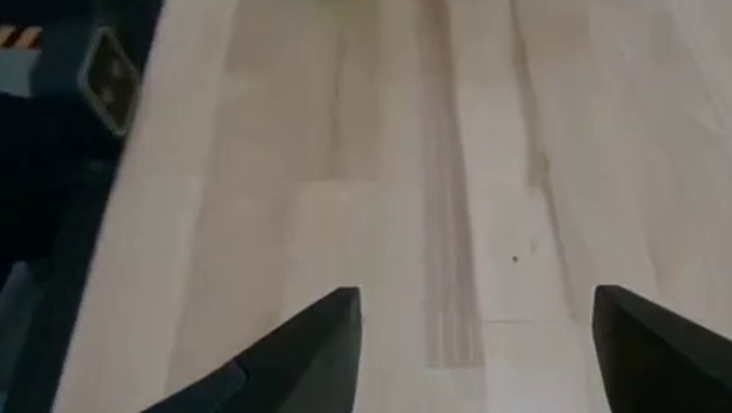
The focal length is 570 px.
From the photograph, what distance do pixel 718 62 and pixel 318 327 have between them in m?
0.386

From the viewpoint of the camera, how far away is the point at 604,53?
0.364 m

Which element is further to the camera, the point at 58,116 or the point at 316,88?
the point at 316,88

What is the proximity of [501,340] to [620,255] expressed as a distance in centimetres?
8.2

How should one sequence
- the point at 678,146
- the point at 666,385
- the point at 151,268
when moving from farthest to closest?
the point at 678,146, the point at 151,268, the point at 666,385

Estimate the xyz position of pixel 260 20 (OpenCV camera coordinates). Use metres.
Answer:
(-0.067, -0.120, 0.379)

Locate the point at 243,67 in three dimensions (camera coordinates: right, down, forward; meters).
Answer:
(-0.073, -0.084, 0.357)

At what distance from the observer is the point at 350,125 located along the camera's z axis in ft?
1.096

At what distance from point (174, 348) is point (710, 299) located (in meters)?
0.265

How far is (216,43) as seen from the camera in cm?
36.7

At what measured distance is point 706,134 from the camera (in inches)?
13.00

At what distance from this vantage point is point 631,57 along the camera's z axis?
36.2 cm

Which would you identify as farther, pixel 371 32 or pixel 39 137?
pixel 371 32

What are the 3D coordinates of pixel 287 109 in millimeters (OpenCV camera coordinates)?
(-45, -56, 340)

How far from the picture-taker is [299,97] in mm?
345

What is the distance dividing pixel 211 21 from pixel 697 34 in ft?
1.076

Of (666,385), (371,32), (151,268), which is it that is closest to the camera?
(666,385)

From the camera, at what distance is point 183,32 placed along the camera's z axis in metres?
0.373

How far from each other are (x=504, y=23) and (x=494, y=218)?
15.2 centimetres

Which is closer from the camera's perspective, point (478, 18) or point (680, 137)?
point (680, 137)

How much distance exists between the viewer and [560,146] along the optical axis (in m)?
0.326

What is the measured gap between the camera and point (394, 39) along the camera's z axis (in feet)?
1.213

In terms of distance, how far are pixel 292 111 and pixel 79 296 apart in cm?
14.5
